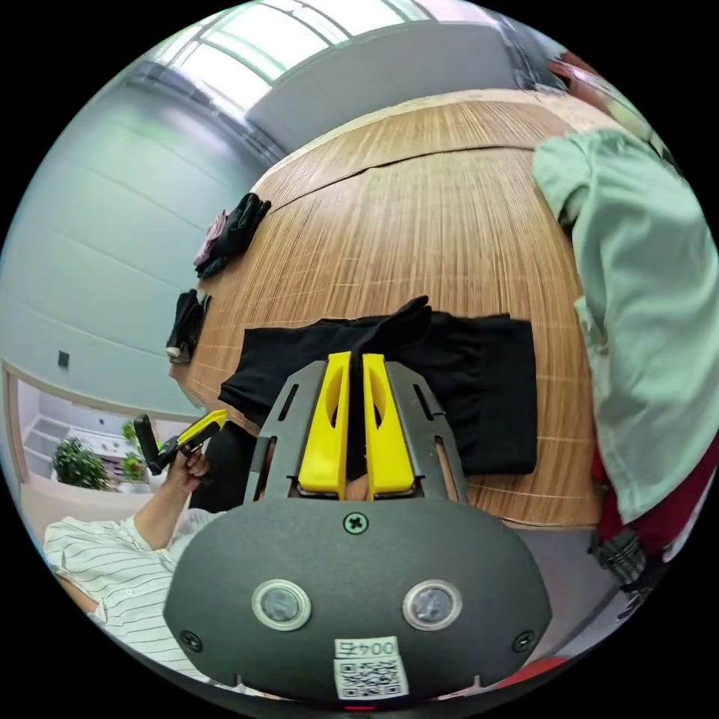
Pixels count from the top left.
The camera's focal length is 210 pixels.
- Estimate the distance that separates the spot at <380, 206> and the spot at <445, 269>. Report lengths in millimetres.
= 288
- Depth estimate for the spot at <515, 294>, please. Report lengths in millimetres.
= 265
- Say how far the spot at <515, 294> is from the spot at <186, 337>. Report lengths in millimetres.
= 1195
